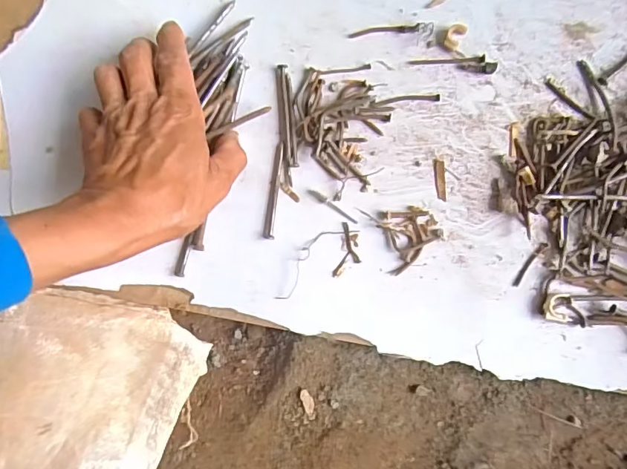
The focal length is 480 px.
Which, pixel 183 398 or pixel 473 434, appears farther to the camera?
pixel 183 398

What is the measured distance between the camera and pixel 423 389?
0.362 meters

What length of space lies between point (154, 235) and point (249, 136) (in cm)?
12.7

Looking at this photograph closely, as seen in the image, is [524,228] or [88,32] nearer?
[524,228]

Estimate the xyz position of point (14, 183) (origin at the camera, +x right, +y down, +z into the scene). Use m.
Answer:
(-0.239, -0.041, 0.383)

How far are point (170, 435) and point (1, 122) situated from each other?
292mm

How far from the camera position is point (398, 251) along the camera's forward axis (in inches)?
14.02

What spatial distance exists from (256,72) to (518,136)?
20.2 centimetres

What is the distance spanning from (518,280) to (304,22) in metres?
0.253

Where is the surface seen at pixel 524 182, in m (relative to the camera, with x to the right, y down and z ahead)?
(0.150, -0.037, 0.342)

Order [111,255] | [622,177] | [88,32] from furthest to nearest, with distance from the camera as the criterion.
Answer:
[88,32]
[622,177]
[111,255]

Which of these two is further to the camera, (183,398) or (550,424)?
(183,398)

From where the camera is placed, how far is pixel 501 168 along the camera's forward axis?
349 mm

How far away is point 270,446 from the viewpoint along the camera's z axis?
1.265ft

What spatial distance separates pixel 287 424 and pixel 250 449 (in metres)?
0.039

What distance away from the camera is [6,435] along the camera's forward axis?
0.364m

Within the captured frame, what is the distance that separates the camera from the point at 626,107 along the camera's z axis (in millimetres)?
342

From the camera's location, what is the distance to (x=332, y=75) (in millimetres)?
367

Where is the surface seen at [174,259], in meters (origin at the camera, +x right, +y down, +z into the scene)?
(-0.108, 0.019, 0.373)

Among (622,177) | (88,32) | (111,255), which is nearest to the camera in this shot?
(111,255)

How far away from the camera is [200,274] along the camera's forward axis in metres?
0.371

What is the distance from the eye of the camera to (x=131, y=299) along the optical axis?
14.77 inches

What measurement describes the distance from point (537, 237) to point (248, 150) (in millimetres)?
224
